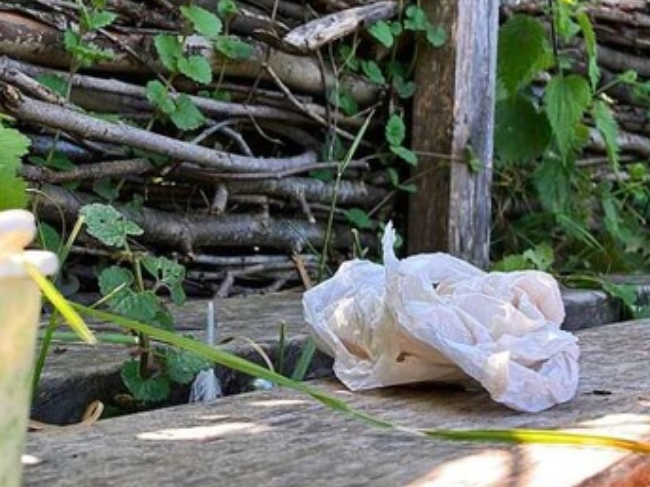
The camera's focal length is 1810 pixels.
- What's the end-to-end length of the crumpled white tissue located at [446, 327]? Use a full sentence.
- From one end to the other, the crumpled white tissue located at [446, 327] is roughly 7.8 centimetres.
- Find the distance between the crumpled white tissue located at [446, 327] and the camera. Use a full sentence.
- The camera is separated from the crumpled white tissue located at [446, 327] by 50.2 centimetres.
